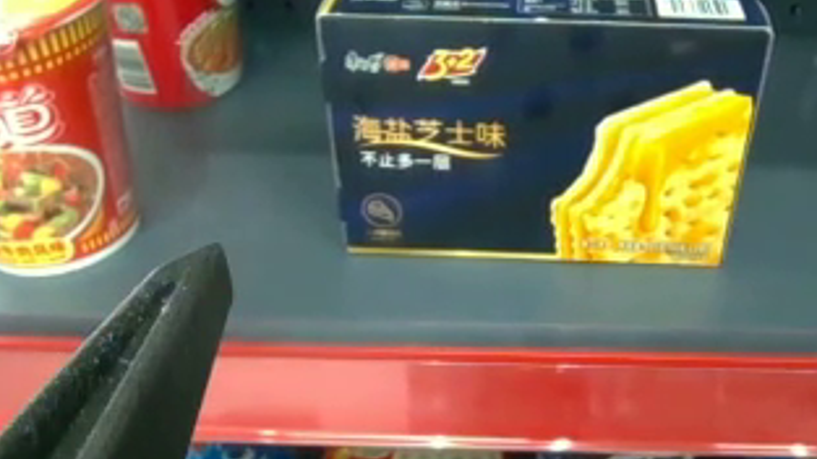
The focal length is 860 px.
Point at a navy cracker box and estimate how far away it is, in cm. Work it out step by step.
Pixel: (541, 105)
Edges: (331, 115), (751, 132)
Apparent size = sqrt((751 - 331)^2 + (132 - 115)^2) = 420 px
Actual size ≈ 15.1 cm
Distance from the camera = focal length * actual size / apparent size = 860 * 15.1 / 420 = 30.9 cm
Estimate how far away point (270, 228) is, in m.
0.362
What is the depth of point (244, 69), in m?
0.477
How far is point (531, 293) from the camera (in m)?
0.331
